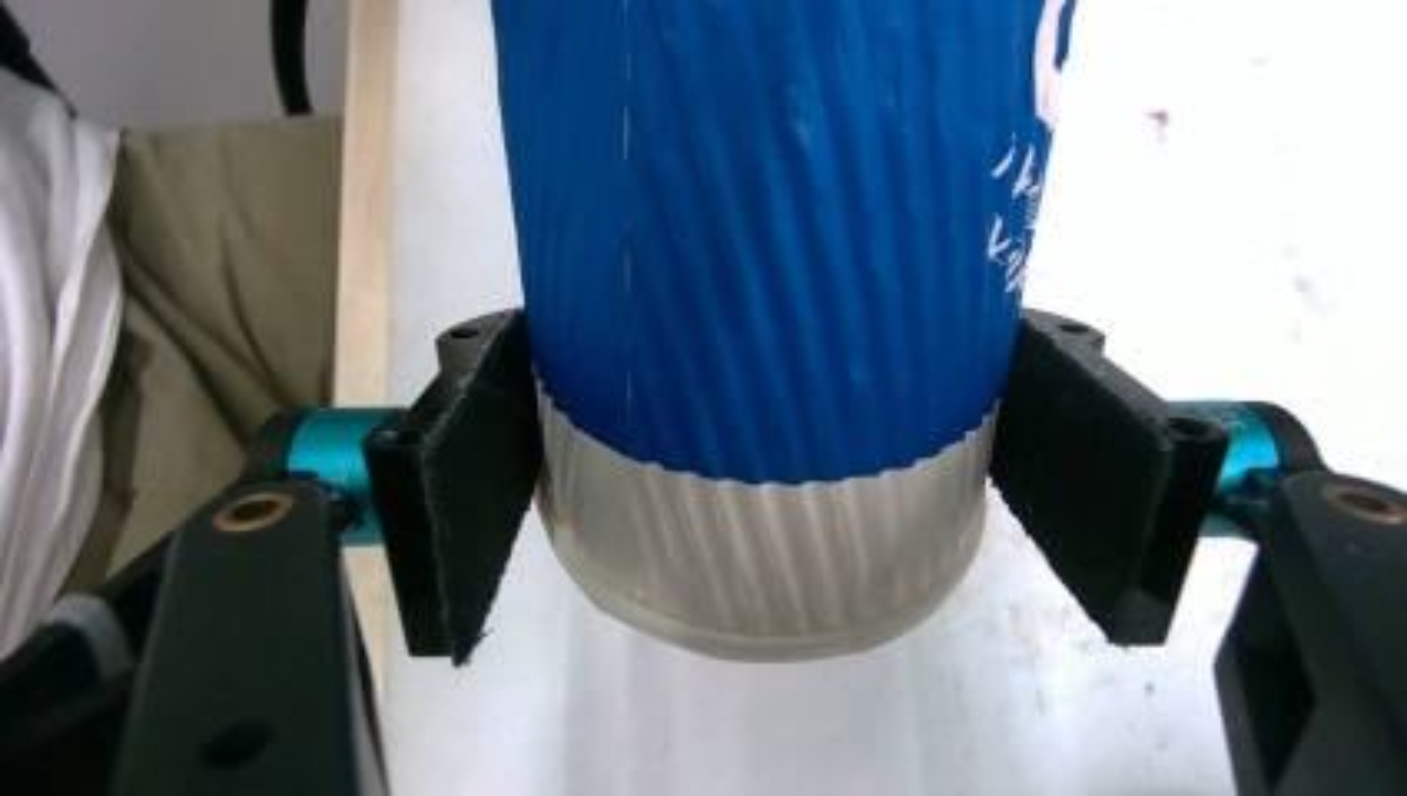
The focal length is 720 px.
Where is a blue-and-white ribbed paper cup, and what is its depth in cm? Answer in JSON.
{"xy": [778, 154], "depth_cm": 6.4}
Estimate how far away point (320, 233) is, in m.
0.290
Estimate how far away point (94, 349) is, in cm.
22.8
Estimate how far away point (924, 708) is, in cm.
18.5
